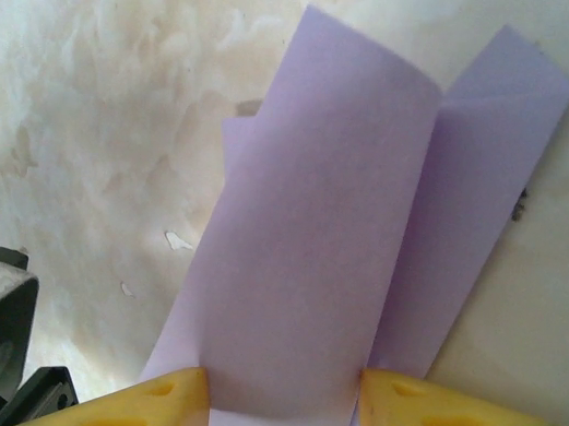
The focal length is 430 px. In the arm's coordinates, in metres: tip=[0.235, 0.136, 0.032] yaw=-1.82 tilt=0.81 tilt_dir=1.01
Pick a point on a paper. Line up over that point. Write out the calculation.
Paper: at (501, 110)
Spot straight below the gripper: (286, 388)
Gap right in the picture ≈ 0.032 m
Gap up in the picture ≈ 0.058 m
Picture right, in the arm's axes = (cos(yaw), sin(yaw)) = (cos(-1.82), sin(-1.82)) = (-0.247, -0.969)
Picture up, in the arm's axes = (-sin(yaw), cos(yaw)) = (0.969, -0.247)
Move = gap right · picture right + gap up · picture up = 0.032 · (-0.247, -0.969) + 0.058 · (0.969, -0.247) = (0.048, -0.045) m
Goal = tip + move = (0.235, 0.136) + (0.048, -0.045) = (0.283, 0.091) m
Distance to move = √(0.048² + (-0.045)²) = 0.066 m
Lined up already (within 0.02 m)? 0.066 ≥ 0.02, so no
